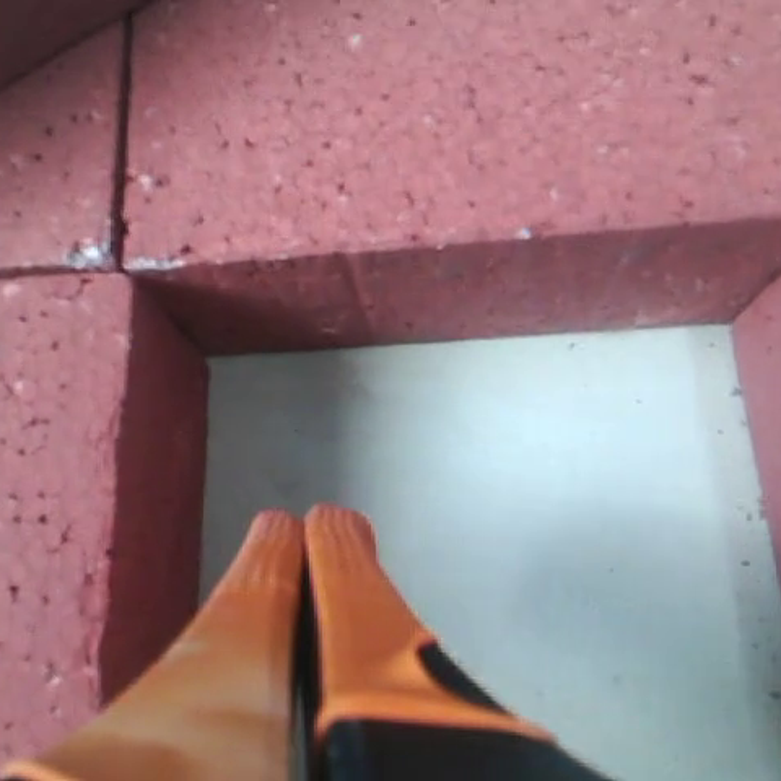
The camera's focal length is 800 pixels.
Work out how far left or right the bricks seen at x=475, y=488 is from the claw. Answer in a sentence. Centering the tool tip on the bricks seen at x=475, y=488 calls for a sideways translation of 0.033 m to the right.
Would moving the gripper 0.07 m in its pointing direction leave it still before the bricks seen at x=475, y=488? Return a boolean. False
